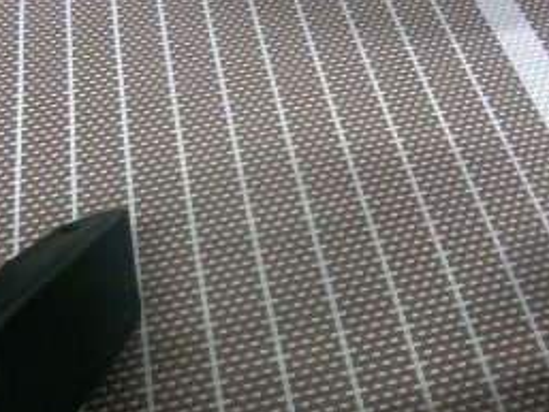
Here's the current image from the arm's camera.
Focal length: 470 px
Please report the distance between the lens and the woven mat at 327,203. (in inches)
The woven mat at 327,203 appears at a camera distance of 4.1 in.
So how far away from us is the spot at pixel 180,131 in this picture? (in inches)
The distance from the camera to the spot at pixel 180,131 is 4.6 in.
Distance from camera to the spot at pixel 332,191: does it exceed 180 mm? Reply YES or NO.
NO
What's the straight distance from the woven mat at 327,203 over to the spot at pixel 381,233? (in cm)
A straight line from the woven mat at 327,203 to the spot at pixel 381,233 would be 1.4 cm long.
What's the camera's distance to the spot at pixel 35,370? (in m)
The spot at pixel 35,370 sits 0.061 m from the camera.
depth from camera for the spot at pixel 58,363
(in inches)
The z-distance from the camera to the spot at pixel 58,363 is 2.6 in.
